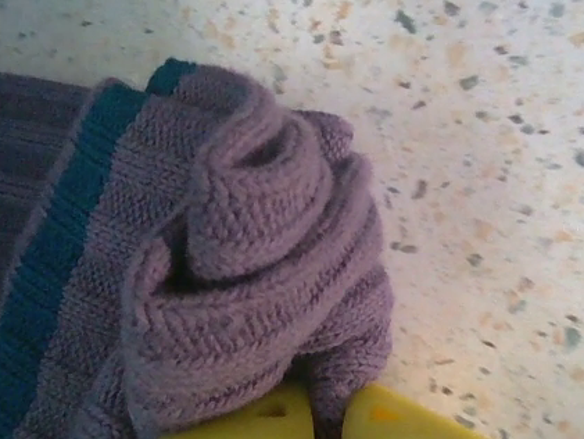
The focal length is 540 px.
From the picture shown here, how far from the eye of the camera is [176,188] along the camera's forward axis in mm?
77

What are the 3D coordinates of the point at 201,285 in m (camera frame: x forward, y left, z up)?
(0.071, 0.012, -0.009)

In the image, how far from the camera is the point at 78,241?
0.085 metres

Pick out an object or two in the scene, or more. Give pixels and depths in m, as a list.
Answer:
- bundled purple socks (224,261): 0.068 m

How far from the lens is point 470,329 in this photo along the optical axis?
10.2 centimetres

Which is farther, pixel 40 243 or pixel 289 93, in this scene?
pixel 289 93

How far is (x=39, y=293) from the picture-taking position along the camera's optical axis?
0.087 meters

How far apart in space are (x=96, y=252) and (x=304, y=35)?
62 mm

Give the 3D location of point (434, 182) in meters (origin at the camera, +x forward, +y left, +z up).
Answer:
(0.105, -0.028, 0.007)

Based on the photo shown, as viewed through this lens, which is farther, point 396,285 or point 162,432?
point 396,285

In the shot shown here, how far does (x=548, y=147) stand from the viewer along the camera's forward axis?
0.099 m

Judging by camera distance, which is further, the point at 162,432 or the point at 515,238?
the point at 515,238

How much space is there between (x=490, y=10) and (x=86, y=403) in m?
0.098

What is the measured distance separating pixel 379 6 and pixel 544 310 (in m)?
0.068

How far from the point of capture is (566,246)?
97 mm

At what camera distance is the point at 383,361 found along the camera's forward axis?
85 millimetres

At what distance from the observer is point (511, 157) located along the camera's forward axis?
0.101 m

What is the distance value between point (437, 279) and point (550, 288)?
2.1 cm
